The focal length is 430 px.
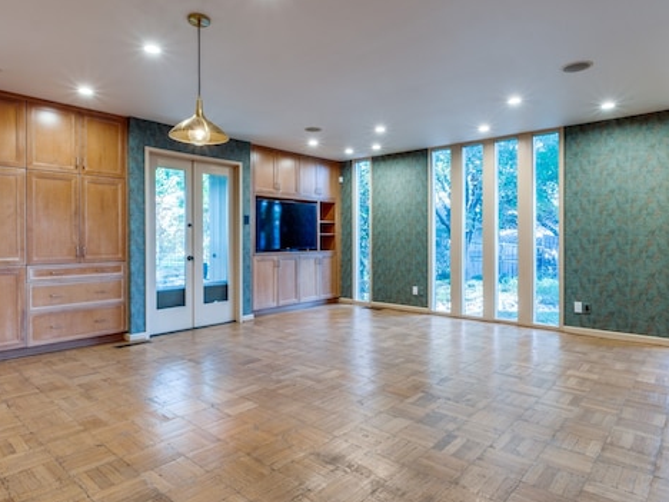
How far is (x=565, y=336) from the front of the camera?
5102mm

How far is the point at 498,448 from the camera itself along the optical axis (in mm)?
2399

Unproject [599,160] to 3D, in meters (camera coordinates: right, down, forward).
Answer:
(3.09, -1.06, 5.05)

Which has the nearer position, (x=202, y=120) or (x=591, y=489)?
(x=591, y=489)

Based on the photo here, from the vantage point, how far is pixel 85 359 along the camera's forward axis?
4.12 m

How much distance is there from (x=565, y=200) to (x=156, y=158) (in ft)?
16.5

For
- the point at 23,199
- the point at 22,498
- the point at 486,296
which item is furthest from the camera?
the point at 486,296

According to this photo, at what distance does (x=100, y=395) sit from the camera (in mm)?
3171

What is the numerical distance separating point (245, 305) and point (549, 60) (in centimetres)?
463

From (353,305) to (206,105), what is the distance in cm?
424

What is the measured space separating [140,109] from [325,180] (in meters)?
3.57

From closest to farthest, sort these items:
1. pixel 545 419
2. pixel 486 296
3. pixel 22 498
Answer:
1. pixel 22 498
2. pixel 545 419
3. pixel 486 296

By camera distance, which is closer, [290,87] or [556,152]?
[290,87]

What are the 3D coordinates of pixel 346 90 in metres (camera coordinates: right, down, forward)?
(0.11, -1.51, 4.02)

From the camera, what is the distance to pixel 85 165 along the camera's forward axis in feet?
14.8

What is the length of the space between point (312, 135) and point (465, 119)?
6.50 ft

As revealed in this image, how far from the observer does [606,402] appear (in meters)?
3.07

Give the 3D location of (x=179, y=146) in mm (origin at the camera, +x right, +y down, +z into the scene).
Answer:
(-1923, -1295, 5254)

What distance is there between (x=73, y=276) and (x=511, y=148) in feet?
18.2

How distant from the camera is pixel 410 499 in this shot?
193 cm

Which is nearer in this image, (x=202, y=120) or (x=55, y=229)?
(x=202, y=120)

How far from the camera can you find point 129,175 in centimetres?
482

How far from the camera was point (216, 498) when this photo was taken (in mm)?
1932
